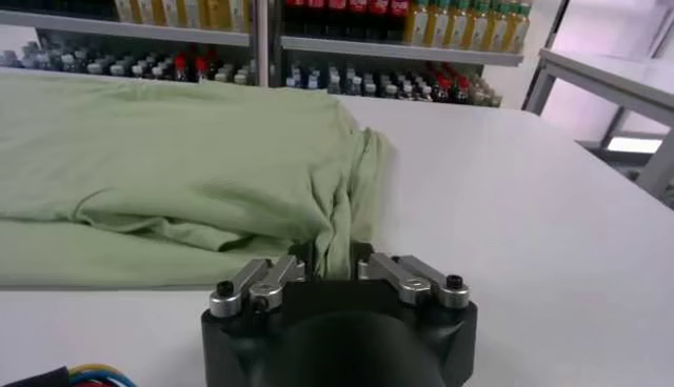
What's the depth to the spot at pixel [454, 37]?
A) 124.6 centimetres B) 84.8 centimetres
A

What's the depth to the spot at pixel [504, 329]?
A) 9.2 centimetres B) 4.3 centimetres C) 43.2 centimetres D) 19.9 centimetres
D

What's the depth to the spot at pixel [277, 57]?
A) 331.1 centimetres B) 198.6 centimetres C) 119.1 centimetres
C

What's the depth to the spot at pixel [634, 195]?
A) 87.6 centimetres B) 55.2 centimetres C) 34.7 centimetres D) 21.9 centimetres
C

What's the depth to the spot at pixel [652, 142]?
A) 434.3 centimetres B) 222.2 centimetres
B

What's the depth to the spot at pixel [61, 329]?
A) 4.2 centimetres B) 8.6 centimetres C) 17.5 centimetres D) 35.5 centimetres
C

Next, the distance between the spot at pixel [61, 329] and the spot at pixel [454, 37].
A) 65.3 centimetres B) 31.2 centimetres C) 285.1 centimetres D) 136.4 centimetres
D

Estimate the distance that separates the spot at pixel [429, 224] and the spot at pixel [652, 142].
A) 2082.7 centimetres B) 542.0 centimetres C) 1062.5 centimetres D) 276.5 centimetres
D

